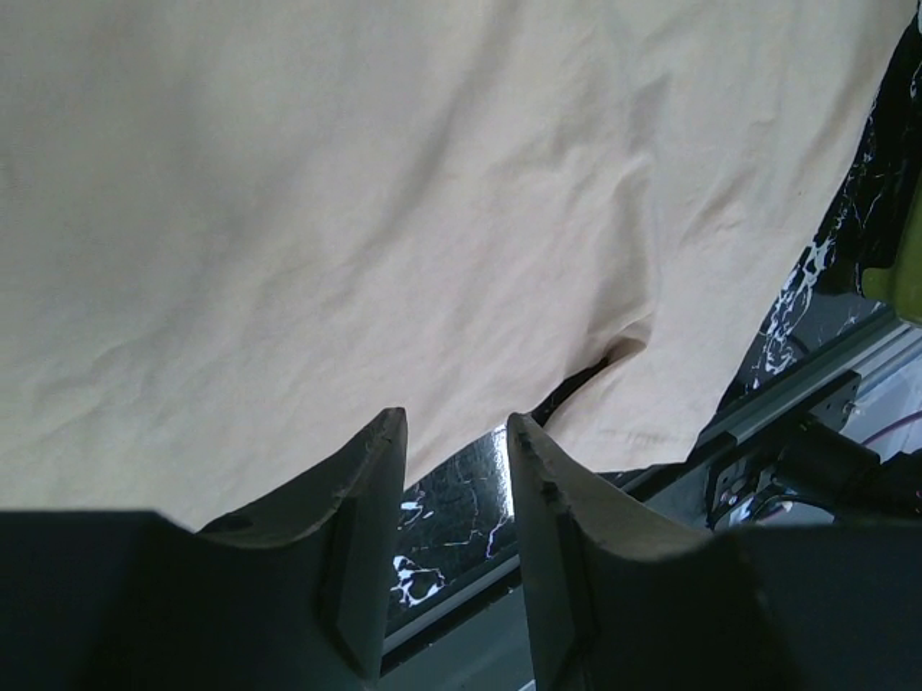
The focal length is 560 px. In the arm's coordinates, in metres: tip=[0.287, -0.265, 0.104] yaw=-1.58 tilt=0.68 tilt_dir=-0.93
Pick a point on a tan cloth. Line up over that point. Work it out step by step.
Tan cloth: at (293, 216)
Where the gripper would land: (332, 310)
Offset right in the picture ≈ -0.011 m
Offset up in the picture ≈ 0.038 m
Picture right, in the arm's axes = (cos(yaw), sin(yaw)) = (cos(-1.58), sin(-1.58)) = (-0.009, -1.000)
Picture up, in the arm's axes = (-sin(yaw), cos(yaw)) = (1.000, -0.009)
Move = offset right * picture right + offset up * picture up = -0.011 * (-0.009, -1.000) + 0.038 * (1.000, -0.009) = (0.038, 0.011) m
New position = tip + move = (0.287, -0.265) + (0.038, 0.011) = (0.325, -0.254) m
Distance to move = sqrt(0.038^2 + 0.011^2) = 0.040 m
Lined up before moving (within 0.02 m)? 0.040 >= 0.02, so no
